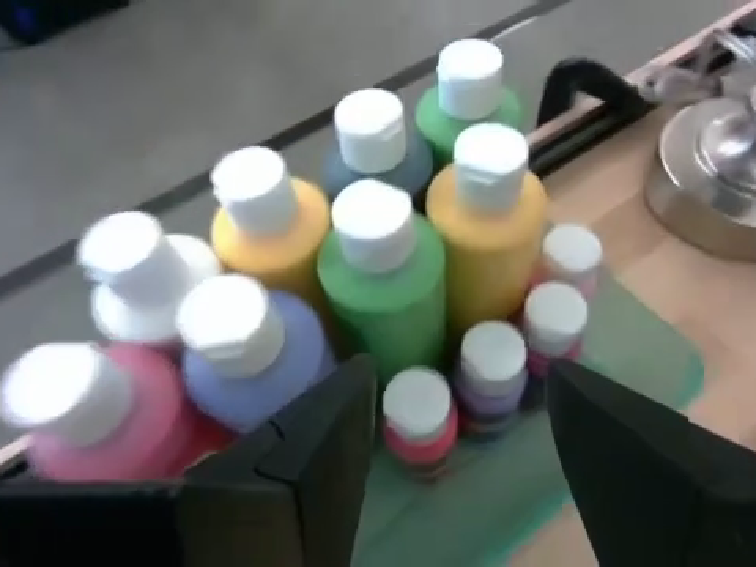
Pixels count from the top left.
Pretend the robot grabs the cap near <66, 388> and brings it to the yellow paint bottle near <485, 205>. Does the gripper carry it left or right in the frame?
a) right
b) left

a) right

In the image, does the cap near <66, 388> appear up or down from the yellow paint bottle near <485, 205>?
a) down
b) up

a) down

